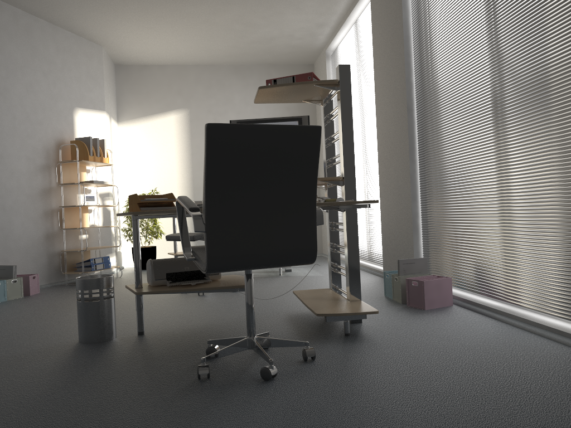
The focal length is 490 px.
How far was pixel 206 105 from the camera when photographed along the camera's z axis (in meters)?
7.48

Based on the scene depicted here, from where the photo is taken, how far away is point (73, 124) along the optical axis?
5948mm

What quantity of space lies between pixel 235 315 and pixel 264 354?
4.30 ft

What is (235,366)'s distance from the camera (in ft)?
7.37

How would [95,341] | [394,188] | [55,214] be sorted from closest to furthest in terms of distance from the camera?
[95,341] < [394,188] < [55,214]

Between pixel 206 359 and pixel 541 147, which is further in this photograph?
pixel 541 147

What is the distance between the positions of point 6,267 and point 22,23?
2630 millimetres

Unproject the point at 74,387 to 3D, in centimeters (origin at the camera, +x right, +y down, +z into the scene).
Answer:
(-88, 72, 206)

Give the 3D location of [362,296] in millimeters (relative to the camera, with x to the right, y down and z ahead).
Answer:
(611, 651, 3911)

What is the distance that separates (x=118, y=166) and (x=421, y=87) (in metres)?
4.79

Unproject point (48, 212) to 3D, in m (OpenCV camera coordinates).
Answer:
(-2.64, -0.02, 5.52)

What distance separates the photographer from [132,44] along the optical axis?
256 inches

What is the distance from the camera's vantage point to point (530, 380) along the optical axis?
6.20 ft

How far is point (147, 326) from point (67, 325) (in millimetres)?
611

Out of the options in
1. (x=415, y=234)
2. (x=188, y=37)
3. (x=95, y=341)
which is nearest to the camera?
(x=95, y=341)

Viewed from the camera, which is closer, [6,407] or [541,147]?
[6,407]

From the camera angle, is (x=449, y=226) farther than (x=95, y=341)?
Yes

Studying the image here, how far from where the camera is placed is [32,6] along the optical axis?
17.1 ft

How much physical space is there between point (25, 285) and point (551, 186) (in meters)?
4.59

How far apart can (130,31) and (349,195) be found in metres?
4.35

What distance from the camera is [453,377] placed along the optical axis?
1.97 m

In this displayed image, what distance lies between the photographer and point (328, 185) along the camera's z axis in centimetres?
344

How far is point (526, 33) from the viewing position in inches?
105
